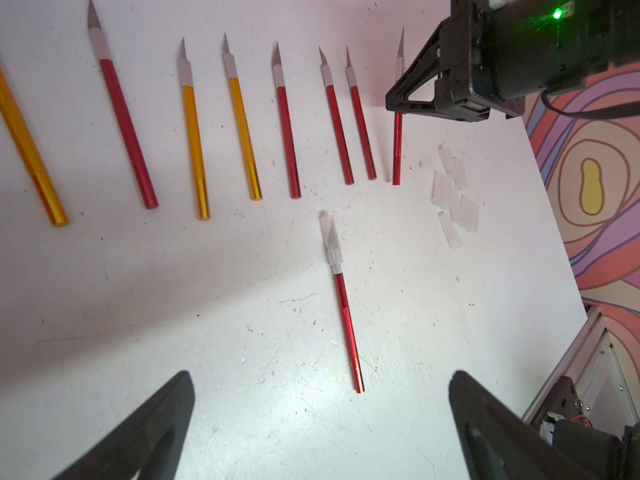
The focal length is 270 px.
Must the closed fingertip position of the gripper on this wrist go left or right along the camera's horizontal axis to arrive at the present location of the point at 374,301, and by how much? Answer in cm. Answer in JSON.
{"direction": "right", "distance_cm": 5.1}

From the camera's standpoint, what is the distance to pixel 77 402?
14.5 cm

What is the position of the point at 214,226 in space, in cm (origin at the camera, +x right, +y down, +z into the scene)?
(-7.6, -0.9, 19.3)

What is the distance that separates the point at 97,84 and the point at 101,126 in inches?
1.07

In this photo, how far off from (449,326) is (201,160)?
0.289 meters

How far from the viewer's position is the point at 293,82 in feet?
0.811

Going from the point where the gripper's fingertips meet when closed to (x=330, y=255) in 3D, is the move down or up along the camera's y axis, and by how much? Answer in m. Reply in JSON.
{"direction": "up", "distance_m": 0.037}

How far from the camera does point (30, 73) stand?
0.156 metres

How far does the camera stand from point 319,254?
0.232 m

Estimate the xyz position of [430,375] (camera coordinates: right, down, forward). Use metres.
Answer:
(0.111, 0.128, 0.273)

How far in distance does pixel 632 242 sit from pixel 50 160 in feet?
2.435

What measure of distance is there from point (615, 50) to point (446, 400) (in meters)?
0.288

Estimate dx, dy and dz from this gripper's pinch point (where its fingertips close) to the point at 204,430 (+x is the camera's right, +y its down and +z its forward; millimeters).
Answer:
(-73, 64, 75)

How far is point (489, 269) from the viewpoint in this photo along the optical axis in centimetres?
35.4

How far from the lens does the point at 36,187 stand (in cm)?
14.9

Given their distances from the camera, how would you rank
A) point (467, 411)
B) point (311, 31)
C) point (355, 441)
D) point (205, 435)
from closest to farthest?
point (467, 411) < point (205, 435) < point (355, 441) < point (311, 31)

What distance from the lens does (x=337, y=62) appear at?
0.278m

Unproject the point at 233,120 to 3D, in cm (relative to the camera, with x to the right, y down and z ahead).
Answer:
(-6.9, -8.9, 21.3)

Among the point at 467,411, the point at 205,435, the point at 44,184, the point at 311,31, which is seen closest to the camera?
the point at 467,411

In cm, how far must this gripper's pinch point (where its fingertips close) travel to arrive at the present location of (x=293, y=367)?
11.9

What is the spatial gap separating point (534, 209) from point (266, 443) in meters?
0.502

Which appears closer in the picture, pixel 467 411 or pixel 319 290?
pixel 467 411

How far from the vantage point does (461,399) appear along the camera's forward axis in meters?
0.089

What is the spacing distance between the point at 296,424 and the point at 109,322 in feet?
0.463

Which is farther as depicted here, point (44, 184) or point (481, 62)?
point (481, 62)

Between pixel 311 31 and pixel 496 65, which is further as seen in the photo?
pixel 311 31

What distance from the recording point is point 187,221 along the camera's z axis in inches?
7.28
